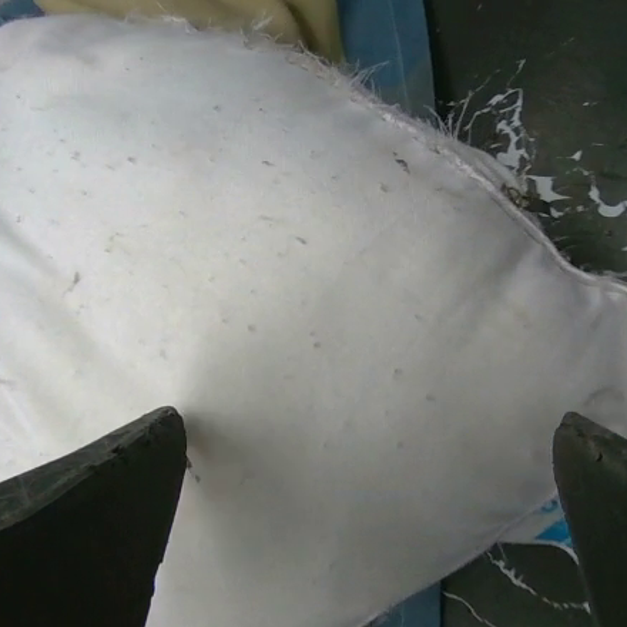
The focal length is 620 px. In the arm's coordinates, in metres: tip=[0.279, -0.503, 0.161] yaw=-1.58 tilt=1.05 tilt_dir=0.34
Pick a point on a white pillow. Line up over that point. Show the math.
White pillow: pixel (194, 238)
Going straight down, the gripper lands at: (378, 421)
Error right in the picture ≈ -0.039 m
Error up in the picture ≈ 0.046 m
Picture right, in the arm's axes = (cos(yaw), sin(yaw)) = (cos(-1.58), sin(-1.58)) = (-0.009, -1.000)
Picture up, in the arm's axes = (-sin(yaw), cos(yaw)) = (1.000, -0.009)
Move = error right × picture right + error up × picture up = -0.039 × (-0.009, -1.000) + 0.046 × (1.000, -0.009) = (0.046, 0.039) m
New position = tip + move = (0.279, -0.503) + (0.046, 0.039) = (0.325, -0.464) m
Length of the move = √(0.046² + 0.039²) = 0.060 m
Lined up already (within 0.02 m)? 0.060 ≥ 0.02, so no
